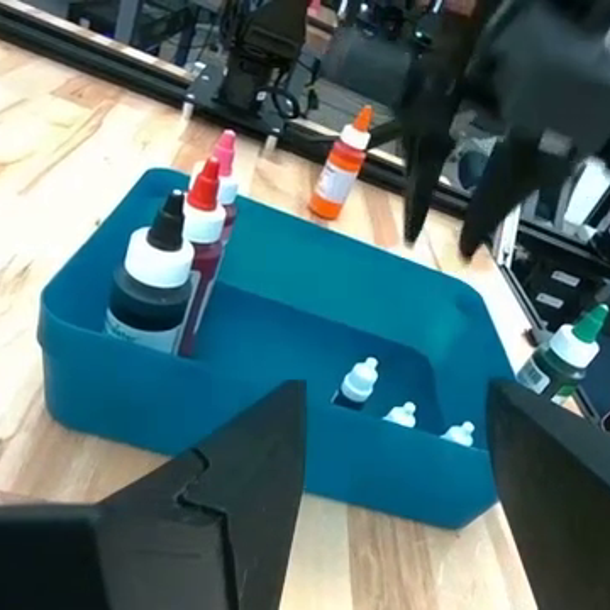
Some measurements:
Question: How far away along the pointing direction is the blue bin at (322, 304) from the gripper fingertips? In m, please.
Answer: About 0.307 m.

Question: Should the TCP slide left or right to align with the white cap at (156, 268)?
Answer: Left.

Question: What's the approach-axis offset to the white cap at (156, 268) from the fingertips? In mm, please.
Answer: About 128 mm.

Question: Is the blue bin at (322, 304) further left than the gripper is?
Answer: Yes.

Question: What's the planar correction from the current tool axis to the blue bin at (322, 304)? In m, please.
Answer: 0.033 m to the left, 0.086 m down.

